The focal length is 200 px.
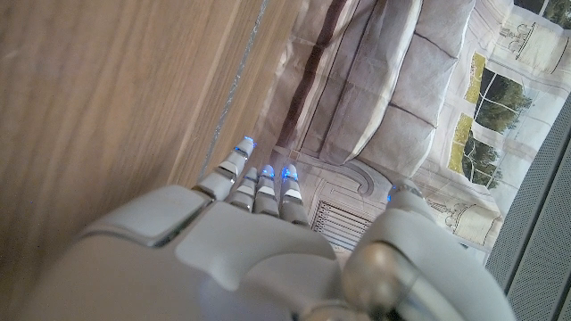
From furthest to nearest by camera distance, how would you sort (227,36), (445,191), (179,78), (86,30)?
(445,191) > (227,36) > (179,78) > (86,30)

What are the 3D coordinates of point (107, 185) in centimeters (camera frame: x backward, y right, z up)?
(-14.1, -12.8, -1.1)

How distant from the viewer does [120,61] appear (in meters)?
0.117

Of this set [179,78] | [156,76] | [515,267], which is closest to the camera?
[156,76]

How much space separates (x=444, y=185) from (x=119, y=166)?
686 millimetres

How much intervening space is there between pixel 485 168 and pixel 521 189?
0.813 m

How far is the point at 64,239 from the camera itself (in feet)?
0.412

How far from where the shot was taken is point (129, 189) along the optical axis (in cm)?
16.5

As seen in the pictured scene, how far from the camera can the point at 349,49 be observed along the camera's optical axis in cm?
52.5

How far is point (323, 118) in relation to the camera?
1.704ft

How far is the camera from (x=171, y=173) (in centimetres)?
22.1

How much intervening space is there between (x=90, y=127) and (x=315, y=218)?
21.22 inches

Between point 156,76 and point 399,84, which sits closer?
point 156,76

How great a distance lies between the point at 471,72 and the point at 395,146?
310 mm

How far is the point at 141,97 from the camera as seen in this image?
141 millimetres

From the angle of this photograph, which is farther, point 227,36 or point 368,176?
point 368,176

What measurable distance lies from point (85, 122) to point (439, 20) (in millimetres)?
733

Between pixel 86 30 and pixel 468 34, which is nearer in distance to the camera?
pixel 86 30

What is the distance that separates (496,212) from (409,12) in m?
0.590

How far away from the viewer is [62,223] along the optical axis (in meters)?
0.120

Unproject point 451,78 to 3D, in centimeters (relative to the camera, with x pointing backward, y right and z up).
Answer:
(-54.3, 44.3, 22.3)

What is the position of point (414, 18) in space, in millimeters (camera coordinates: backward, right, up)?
(-516, 325, 357)

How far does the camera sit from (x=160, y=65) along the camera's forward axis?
0.479 ft
